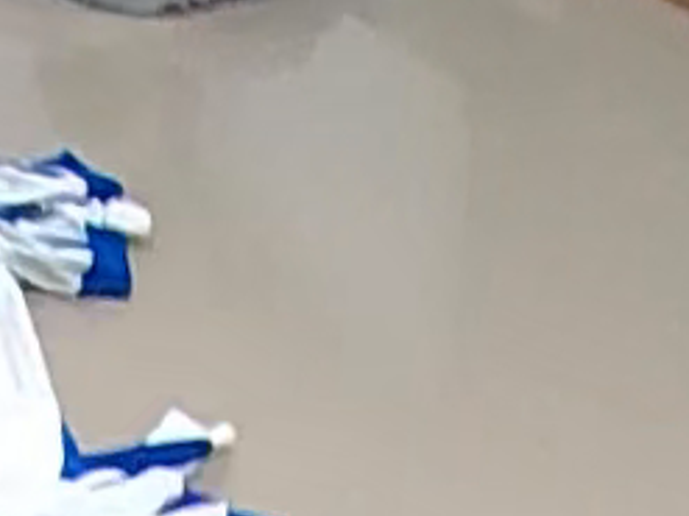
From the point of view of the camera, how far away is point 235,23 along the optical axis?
2.30m

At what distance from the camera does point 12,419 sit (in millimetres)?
1317

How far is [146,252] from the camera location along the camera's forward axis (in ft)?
5.21

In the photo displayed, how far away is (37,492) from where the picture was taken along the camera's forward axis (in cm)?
117.8

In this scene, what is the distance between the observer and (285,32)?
2.31 meters
